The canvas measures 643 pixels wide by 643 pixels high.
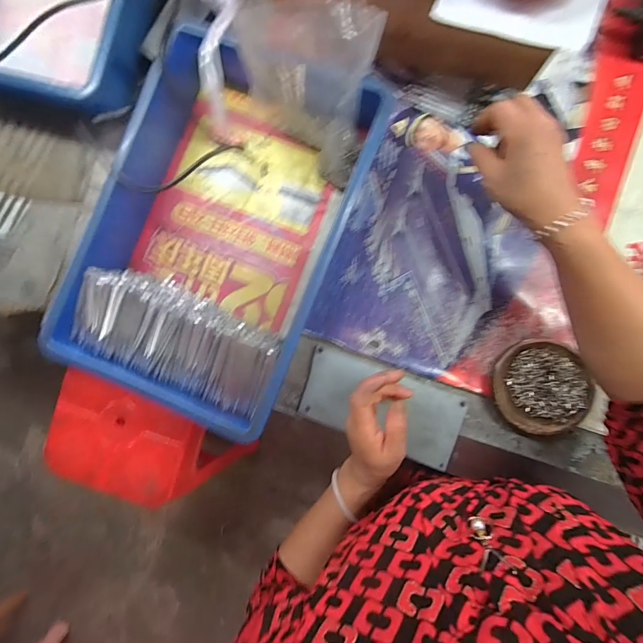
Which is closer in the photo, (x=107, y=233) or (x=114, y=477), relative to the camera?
(x=107, y=233)

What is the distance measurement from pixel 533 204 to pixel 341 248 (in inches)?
8.63

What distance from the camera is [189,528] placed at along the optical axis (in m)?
1.063

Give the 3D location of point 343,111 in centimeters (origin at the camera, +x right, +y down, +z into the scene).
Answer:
(2.6, -24.1, 38.3)

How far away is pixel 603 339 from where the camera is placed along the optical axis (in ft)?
1.031

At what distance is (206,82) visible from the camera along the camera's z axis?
0.261 m

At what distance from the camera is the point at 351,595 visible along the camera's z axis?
0.255 metres

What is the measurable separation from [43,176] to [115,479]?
52.8 cm

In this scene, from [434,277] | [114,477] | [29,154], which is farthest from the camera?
[114,477]

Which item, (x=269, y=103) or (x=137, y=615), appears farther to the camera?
(x=137, y=615)

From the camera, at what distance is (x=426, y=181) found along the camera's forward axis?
1.435 ft

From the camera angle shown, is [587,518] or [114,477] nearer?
[587,518]

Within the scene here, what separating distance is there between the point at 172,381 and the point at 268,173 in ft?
0.977

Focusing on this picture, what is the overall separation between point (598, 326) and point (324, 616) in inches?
13.56

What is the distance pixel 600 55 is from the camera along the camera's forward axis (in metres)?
0.415

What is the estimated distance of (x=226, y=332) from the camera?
0.373 metres

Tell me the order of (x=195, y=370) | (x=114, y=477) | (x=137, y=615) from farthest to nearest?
(x=137, y=615) > (x=114, y=477) > (x=195, y=370)

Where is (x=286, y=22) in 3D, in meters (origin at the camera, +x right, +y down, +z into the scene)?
(-0.034, -0.288, 0.320)

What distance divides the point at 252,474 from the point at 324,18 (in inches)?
43.24

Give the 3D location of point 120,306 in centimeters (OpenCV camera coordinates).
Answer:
(-23.7, -1.7, 39.2)

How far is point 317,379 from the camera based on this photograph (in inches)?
17.08

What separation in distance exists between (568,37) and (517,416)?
0.405 m

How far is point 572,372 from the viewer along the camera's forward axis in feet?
1.306
